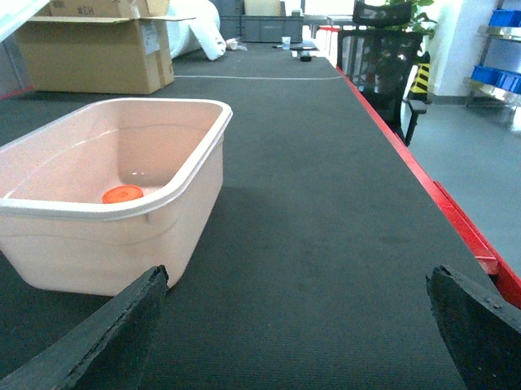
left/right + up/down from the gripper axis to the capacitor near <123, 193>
Move 189 mm left and 121 mm down.
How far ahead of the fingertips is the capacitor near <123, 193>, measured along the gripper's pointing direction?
Something like 274 mm.
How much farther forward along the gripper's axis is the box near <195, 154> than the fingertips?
Roughly 247 mm ahead of the tips.
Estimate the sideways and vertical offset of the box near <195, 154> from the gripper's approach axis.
It's 88 mm left and 59 mm down.
